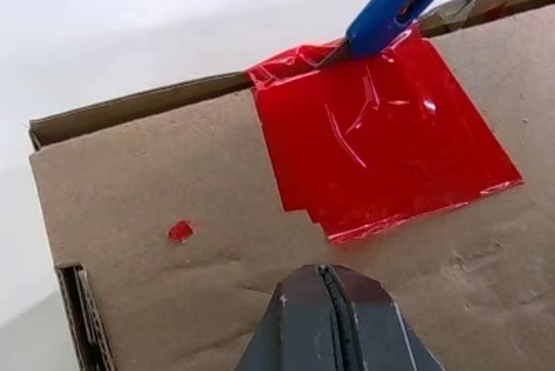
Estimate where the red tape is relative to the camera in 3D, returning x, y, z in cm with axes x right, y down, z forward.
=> (2.0, -2.4, 11.8)
